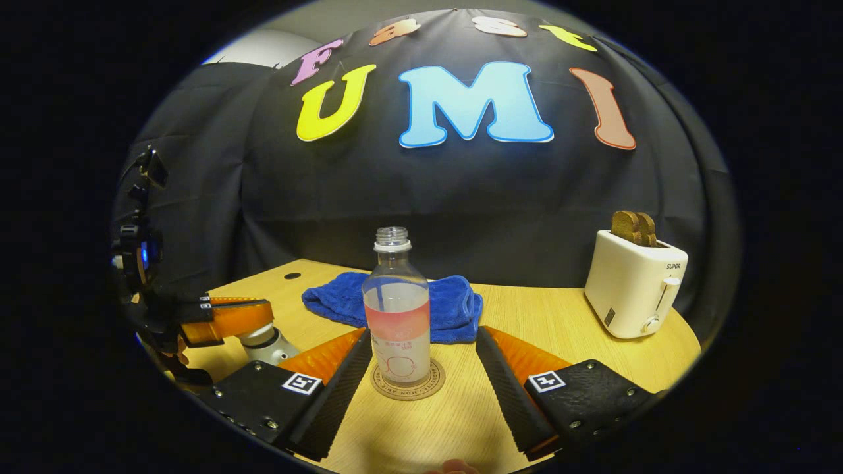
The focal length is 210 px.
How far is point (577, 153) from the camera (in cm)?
32.6
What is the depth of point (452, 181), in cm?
44.9
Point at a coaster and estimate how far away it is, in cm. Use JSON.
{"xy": [419, 390], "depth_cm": 18.8}
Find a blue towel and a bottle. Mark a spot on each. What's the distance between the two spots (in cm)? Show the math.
Blue towel: pixel (332, 300), depth ≈ 37.6 cm
Bottle: pixel (396, 290), depth ≈ 16.4 cm
Gap across the image ≈ 18.0 cm
Depth gap = 37.6 - 16.4 = 21.2 cm
Distance = √(gap across the image² + depth gap²) = √(18.0² + 21.2²) = 27.8 cm
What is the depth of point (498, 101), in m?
0.356
